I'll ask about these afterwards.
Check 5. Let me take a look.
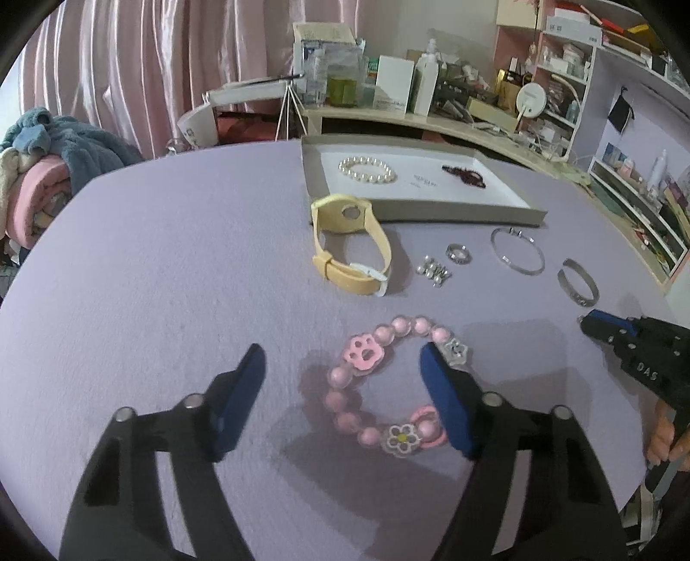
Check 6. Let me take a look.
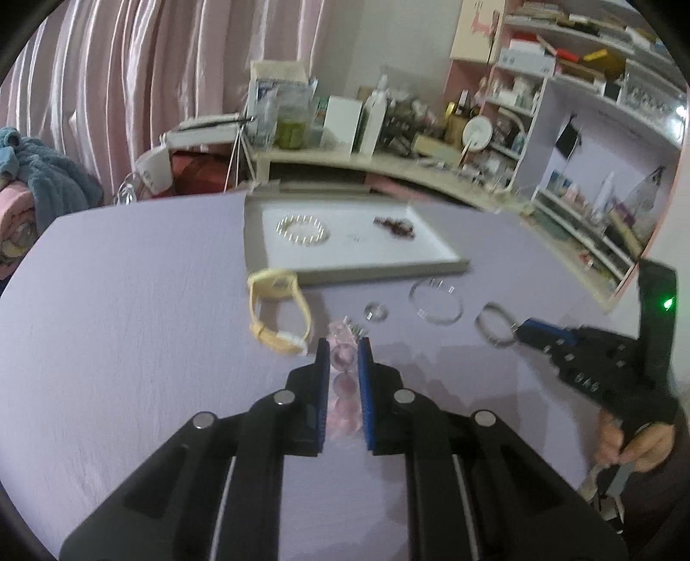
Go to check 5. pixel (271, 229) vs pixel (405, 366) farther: pixel (271, 229)
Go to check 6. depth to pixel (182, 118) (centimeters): 75
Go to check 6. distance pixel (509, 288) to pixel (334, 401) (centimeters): 38
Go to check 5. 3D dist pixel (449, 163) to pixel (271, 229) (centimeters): 31
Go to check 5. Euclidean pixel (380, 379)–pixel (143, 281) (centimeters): 20
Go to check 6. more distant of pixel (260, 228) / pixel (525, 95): pixel (525, 95)
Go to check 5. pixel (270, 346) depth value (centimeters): 15
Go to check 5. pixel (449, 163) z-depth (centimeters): 38
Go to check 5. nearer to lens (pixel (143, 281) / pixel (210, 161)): pixel (143, 281)
